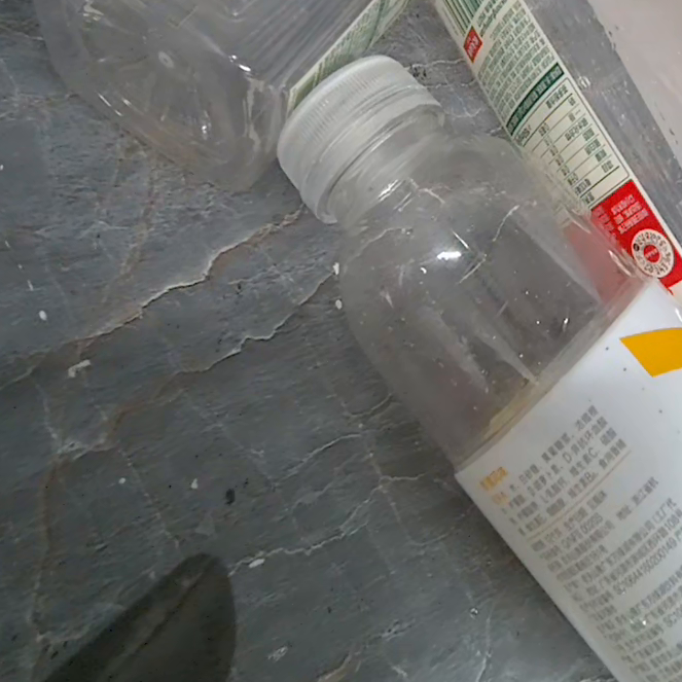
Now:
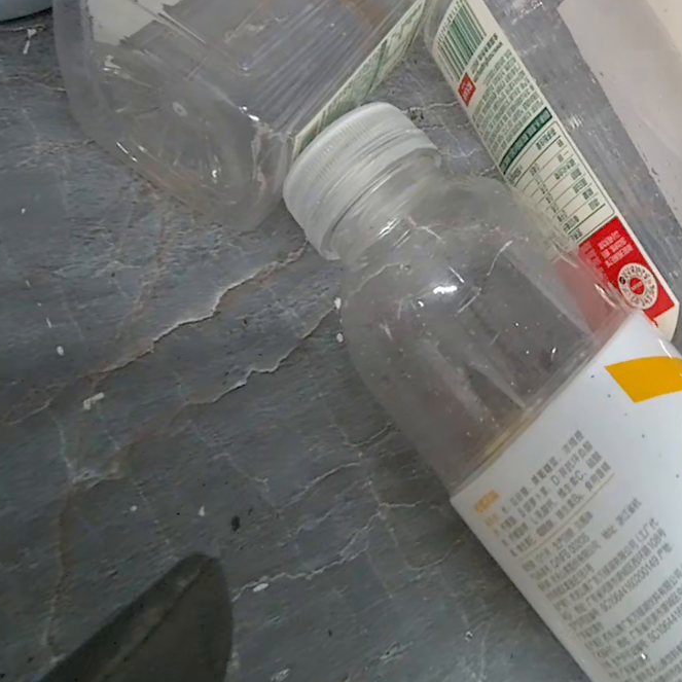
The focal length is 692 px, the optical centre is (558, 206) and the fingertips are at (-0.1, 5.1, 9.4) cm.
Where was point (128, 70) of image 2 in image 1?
[109, 16]
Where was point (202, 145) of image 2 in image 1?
[190, 99]
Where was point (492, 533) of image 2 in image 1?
[499, 511]
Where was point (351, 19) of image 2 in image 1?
out of view
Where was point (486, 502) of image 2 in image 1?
[493, 479]
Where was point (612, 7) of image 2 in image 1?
out of view
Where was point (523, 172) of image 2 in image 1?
[531, 132]
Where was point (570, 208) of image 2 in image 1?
[581, 170]
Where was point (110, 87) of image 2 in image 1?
[91, 36]
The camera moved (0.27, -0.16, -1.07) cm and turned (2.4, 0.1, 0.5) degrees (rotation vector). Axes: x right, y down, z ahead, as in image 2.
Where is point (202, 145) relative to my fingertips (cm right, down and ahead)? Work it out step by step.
Match in image 1: (190, 99)
Lens distortion: small, but non-square pixels can throw off triangulation
Depth ~ 16.9 cm
Right of the camera = (x - centre x) * depth / focal length = (202 - 558) * 16.9 / 692 = -8.7 cm
Down from the camera = (y - centre y) * depth / focal length = (145 - 206) * 16.9 / 692 = -1.5 cm
Offset = (right, down, depth) - fingertips = (-8.7, -1.5, 16.9) - (-0.1, 5.1, 9.4) = (-8.6, -6.6, 7.5) cm
Between the fingers? no
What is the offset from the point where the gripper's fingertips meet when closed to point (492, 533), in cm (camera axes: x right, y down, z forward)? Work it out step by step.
Match in image 1: (499, 511)
Lens distortion: small, but non-square pixels can throw off triangulation
Depth ~ 15.8 cm
Right of the camera ~ -1.5 cm
Down from the camera ~ 7.0 cm
Offset = (right, down, depth) - fingertips = (-1.5, 7.0, 15.8) - (-0.1, 5.1, 9.4) = (-1.4, 1.9, 6.4) cm
Between the fingers? no
